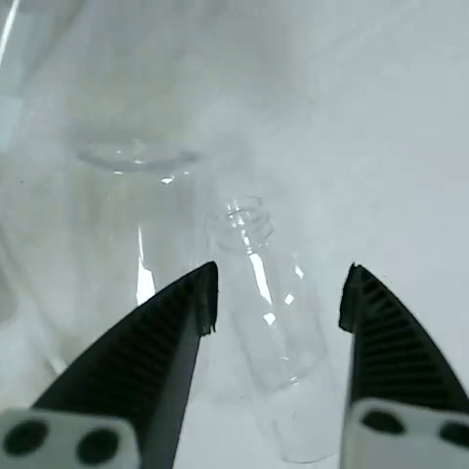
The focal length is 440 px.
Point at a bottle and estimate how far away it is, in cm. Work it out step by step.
Pixel: (267, 295)
Endpoints: (237, 338), (317, 321)
Size in pixels = sqrt((317 - 237)**2 + (338 - 321)**2) = 82 px
Physical size ~ 3.8 cm
Depth = focal length * physical size / size in pixels = 440 * 3.8 / 82 = 20.4 cm
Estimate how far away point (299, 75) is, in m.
0.17
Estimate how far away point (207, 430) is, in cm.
20.8
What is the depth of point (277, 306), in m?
0.20
